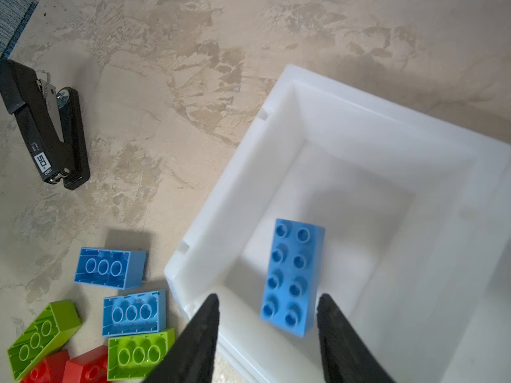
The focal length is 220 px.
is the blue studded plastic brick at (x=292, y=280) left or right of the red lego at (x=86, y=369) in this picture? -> right
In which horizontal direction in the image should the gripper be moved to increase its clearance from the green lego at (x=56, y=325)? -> right
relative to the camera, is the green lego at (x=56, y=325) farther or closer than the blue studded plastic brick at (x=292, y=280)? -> farther
